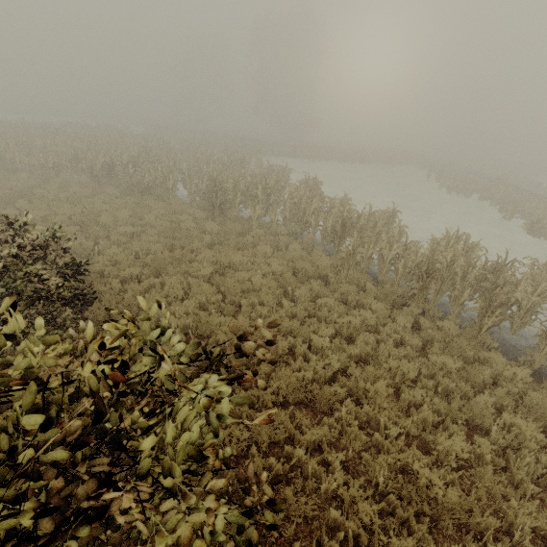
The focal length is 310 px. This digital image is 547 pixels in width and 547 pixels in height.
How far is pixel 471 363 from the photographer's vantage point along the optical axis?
7313 mm

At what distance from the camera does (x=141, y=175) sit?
666 inches

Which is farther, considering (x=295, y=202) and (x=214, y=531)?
(x=295, y=202)

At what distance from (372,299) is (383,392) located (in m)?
3.65

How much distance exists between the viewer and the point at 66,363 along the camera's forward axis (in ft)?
10.5

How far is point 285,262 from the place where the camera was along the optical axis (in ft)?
35.5

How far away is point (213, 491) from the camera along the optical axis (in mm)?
4269

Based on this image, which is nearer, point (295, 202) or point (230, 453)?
point (230, 453)

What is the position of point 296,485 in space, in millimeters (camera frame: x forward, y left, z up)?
(4235, -332, -2999)

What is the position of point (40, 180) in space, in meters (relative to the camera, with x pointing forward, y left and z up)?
(17.73, 12.86, 5.14)

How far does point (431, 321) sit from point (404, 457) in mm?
4956

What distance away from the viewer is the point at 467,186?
27618 mm

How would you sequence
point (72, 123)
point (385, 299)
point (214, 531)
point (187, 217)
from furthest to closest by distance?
point (72, 123) > point (187, 217) > point (385, 299) > point (214, 531)

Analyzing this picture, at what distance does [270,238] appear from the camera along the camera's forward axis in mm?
12711

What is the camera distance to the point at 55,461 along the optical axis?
1766 millimetres

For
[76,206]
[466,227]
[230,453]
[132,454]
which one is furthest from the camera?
[466,227]

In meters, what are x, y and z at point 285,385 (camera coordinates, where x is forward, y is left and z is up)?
(5.77, -0.25, -2.14)

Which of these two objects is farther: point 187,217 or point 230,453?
point 187,217

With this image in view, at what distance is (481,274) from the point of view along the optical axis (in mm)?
9761
